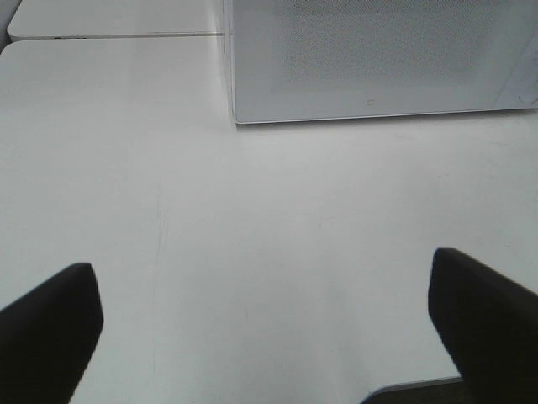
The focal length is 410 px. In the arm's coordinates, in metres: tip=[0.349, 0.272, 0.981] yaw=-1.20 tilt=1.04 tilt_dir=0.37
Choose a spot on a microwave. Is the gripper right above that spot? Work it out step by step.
Microwave: pixel (307, 59)
Going straight down, the gripper lands: below the picture
Error right in the picture ~ 0.049 m
Error up in the picture ~ 0.354 m
Picture right, in the arm's axes = (cos(yaw), sin(yaw)) = (cos(-1.20), sin(-1.20)) = (0.362, -0.932)
Picture up, in the arm's axes = (-sin(yaw), cos(yaw)) = (0.932, 0.362)
Move = error right * picture right + error up * picture up = 0.049 * (0.362, -0.932) + 0.354 * (0.932, 0.362) = (0.348, 0.082) m
New position = tip + move = (0.349, 0.272) + (0.348, 0.082) = (0.697, 0.354) m
Distance to move = sqrt(0.348**2 + 0.082**2) = 0.358 m
Lined up (within 0.02 m)? 0.358 >= 0.02, so no
